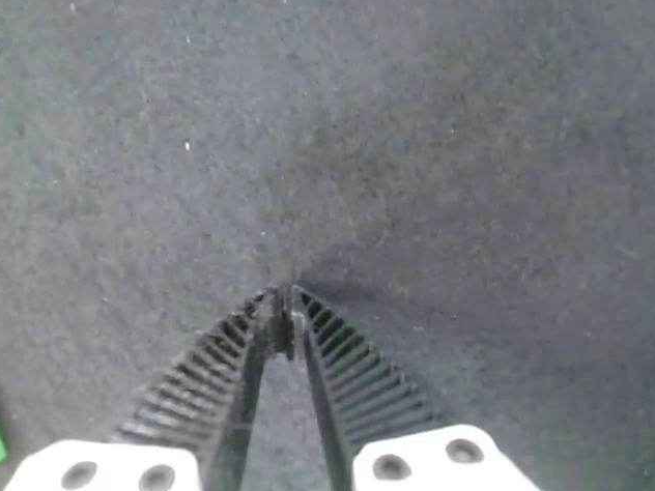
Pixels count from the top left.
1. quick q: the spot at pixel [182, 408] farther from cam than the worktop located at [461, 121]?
no
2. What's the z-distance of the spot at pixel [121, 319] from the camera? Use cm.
roughly 13.6 centimeters
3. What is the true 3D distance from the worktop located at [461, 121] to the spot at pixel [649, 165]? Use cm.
roughly 4.7 centimeters
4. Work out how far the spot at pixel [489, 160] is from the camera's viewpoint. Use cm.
roughly 12.1 centimeters
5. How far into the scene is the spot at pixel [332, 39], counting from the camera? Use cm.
roughly 12.1 centimeters
